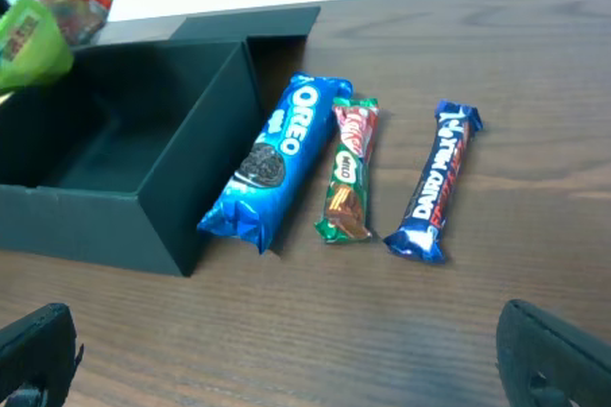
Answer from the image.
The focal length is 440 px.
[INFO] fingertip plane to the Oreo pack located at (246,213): 167 millimeters
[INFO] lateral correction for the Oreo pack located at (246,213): Left
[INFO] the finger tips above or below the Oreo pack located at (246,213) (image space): Below
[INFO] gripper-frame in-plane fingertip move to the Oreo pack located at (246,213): 22 millimeters to the left and 63 millimeters down
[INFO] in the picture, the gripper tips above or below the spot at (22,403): Above
